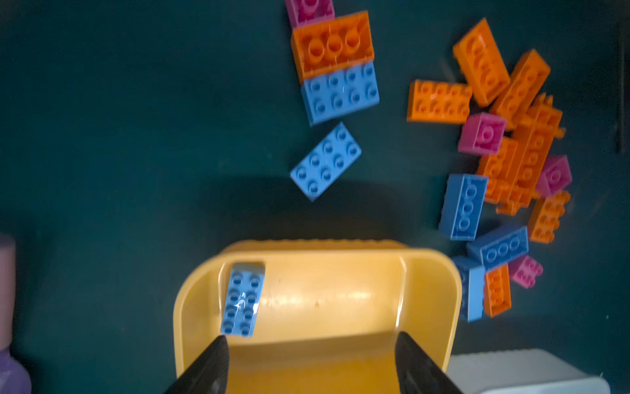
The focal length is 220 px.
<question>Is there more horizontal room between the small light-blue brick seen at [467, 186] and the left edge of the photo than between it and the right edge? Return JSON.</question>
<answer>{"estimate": "yes"}</answer>
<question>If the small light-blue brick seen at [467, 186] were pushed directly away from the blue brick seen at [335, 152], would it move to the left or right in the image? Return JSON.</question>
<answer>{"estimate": "right"}</answer>
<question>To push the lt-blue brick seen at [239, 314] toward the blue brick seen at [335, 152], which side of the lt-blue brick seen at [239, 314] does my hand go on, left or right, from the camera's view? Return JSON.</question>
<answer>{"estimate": "left"}</answer>
